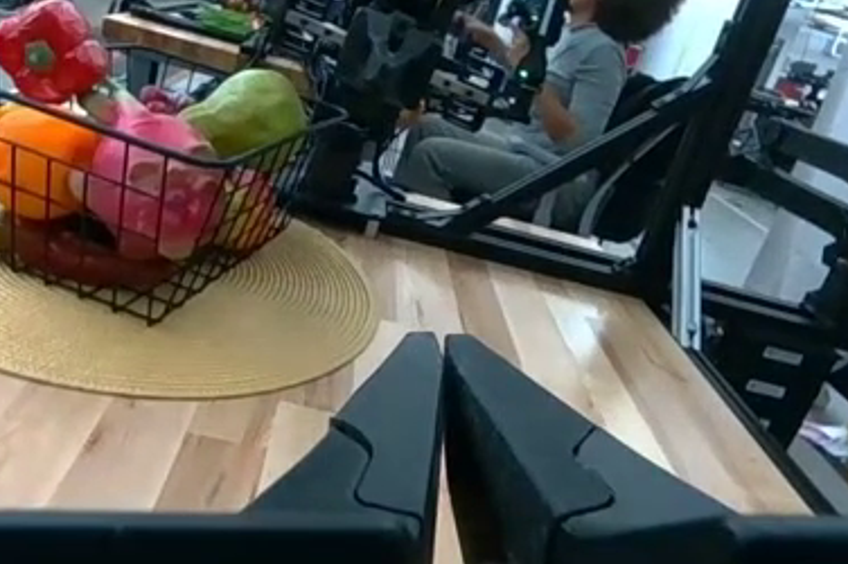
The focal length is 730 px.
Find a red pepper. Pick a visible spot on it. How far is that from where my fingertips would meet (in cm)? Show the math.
Where the fingertips would meet: pixel (453, 370), depth ≈ 11.0 cm
Red pepper: pixel (48, 53), depth ≈ 49.3 cm
Forward = object depth - fingertip depth = 49.3 - 11.0 = 38.3 cm
Right of the fingertips ≈ -23.9 cm
Down from the fingertips ≈ -14.8 cm
Straight-line distance = √(forward² + right² + down²) = √(38.3² + (-23.9)² + (-14.8)²) = 47.5 cm
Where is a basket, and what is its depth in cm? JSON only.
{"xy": [143, 260], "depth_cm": 48.9}
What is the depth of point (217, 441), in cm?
38.8
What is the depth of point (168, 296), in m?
0.510
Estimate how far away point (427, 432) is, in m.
0.073
